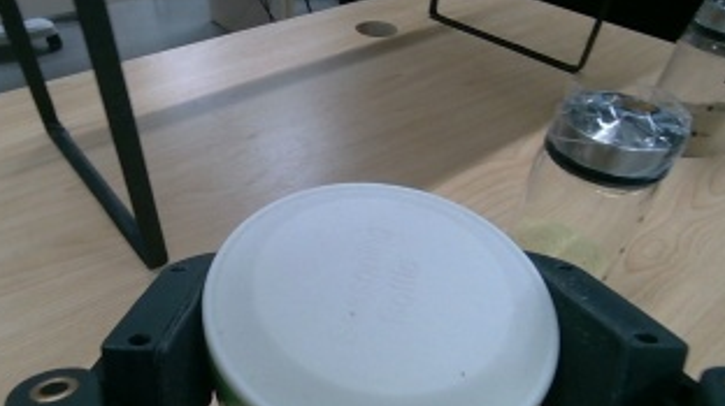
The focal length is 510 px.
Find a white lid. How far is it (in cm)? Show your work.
Location: (379, 316)
Edges: (205, 299), (555, 346)
Apparent size = sqrt((555 - 205)^2 + (346 - 299)^2) = 353 px
Physical size: about 5.6 cm
Distance from the camera = focal length * physical size / apparent size = 510 * 5.6 / 353 = 8.1 cm
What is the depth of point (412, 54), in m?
0.61
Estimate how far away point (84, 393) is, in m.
0.06
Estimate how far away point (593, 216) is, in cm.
27.9
